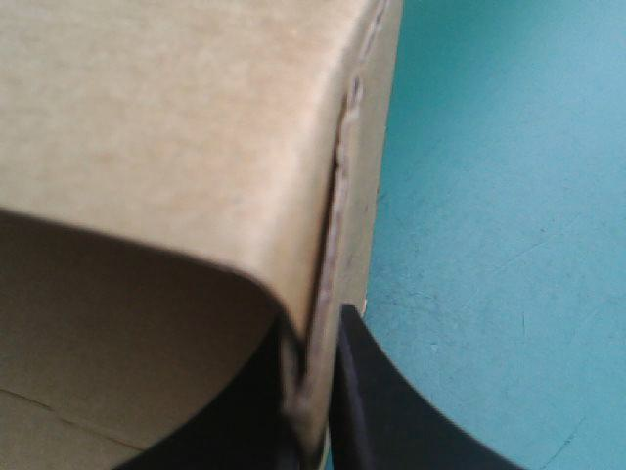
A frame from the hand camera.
Operator: Tell me the distance from the camera to point <506, 45>.
Robot: 346 millimeters
Operator: What distance is point <184, 433> from the camera at?
Robot: 67 millimeters
Operator: Point <512, 187> further away than point <380, 381>? (Y/N)
Robot: Y
Operator: Find the distance between point <378, 316> and the camera.
Robot: 250 millimeters
